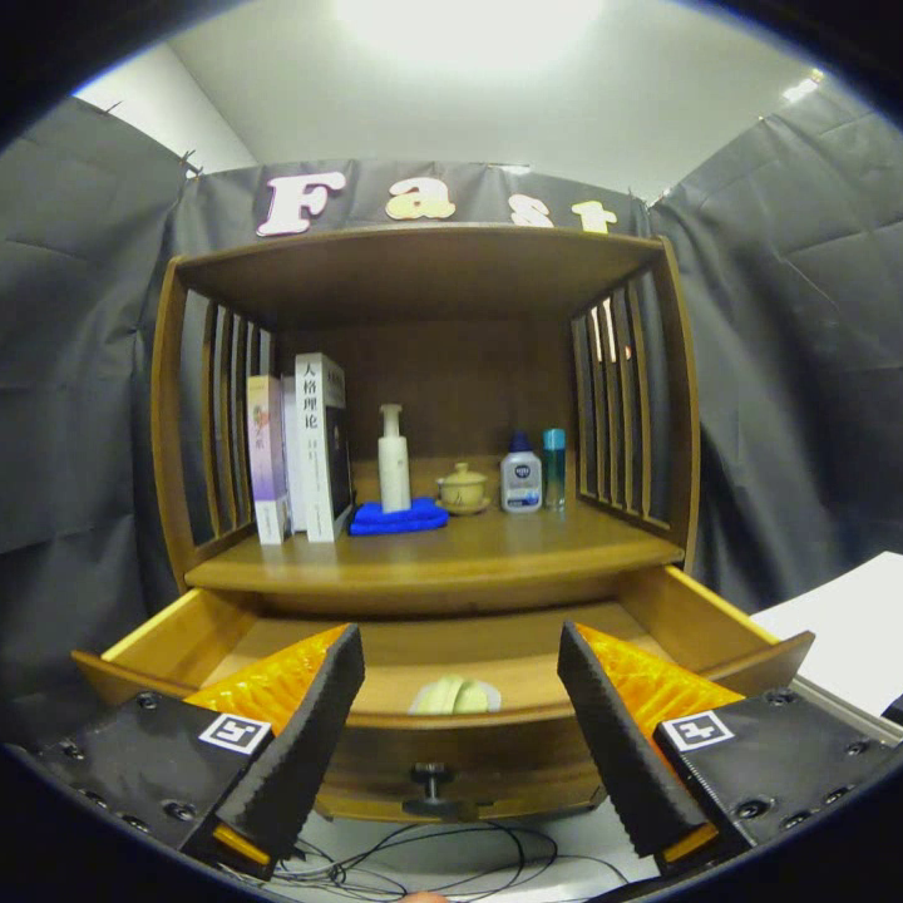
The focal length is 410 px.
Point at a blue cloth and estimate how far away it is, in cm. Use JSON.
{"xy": [427, 516], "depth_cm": 55.8}
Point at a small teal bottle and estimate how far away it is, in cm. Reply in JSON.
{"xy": [554, 434], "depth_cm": 62.6}
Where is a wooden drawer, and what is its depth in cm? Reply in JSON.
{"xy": [511, 650], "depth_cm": 39.7}
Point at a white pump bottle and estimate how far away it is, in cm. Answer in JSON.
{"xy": [393, 443], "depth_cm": 59.6}
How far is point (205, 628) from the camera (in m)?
0.334
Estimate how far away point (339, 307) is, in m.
0.554
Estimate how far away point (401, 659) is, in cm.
38.8
